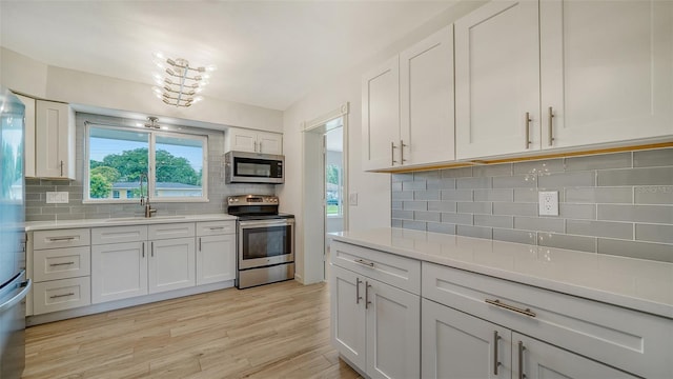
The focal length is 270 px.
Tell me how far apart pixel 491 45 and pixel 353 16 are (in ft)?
3.51

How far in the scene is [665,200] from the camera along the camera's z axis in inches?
43.6

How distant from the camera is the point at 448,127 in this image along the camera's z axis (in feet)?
5.21

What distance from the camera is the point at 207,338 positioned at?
228cm

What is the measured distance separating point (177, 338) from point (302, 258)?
1.66m

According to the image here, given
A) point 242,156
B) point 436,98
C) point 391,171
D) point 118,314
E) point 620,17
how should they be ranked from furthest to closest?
point 242,156 → point 118,314 → point 391,171 → point 436,98 → point 620,17

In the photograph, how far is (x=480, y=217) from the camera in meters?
1.71

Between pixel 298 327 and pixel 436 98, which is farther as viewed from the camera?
pixel 298 327

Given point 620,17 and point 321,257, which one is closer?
point 620,17

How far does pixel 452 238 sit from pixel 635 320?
989 millimetres

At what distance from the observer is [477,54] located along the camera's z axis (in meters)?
1.44

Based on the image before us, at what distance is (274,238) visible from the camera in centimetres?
366

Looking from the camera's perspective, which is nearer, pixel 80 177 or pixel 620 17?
pixel 620 17

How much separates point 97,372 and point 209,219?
1731 mm

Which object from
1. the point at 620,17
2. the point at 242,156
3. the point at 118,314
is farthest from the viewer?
the point at 242,156

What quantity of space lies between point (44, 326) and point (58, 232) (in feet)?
2.82

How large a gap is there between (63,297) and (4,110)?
6.47 feet

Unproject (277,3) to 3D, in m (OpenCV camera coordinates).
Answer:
(-0.41, -1.28, 1.87)

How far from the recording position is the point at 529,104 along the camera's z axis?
1244 mm

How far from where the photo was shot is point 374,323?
159 cm

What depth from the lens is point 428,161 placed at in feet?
5.55

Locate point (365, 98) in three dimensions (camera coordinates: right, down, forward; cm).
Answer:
(23, -74, 220)

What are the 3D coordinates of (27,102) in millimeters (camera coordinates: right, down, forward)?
(-2935, -825, 2582)
